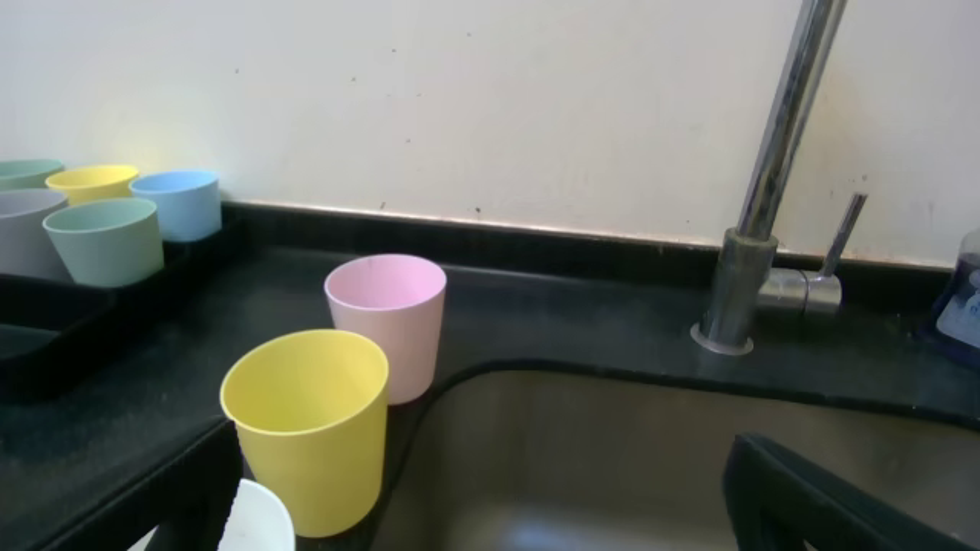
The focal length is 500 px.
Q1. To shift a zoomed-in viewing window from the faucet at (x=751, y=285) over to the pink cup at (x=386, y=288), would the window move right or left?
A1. left

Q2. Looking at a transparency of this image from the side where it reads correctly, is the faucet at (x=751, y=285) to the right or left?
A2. right

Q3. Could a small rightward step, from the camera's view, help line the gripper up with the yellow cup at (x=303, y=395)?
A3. no

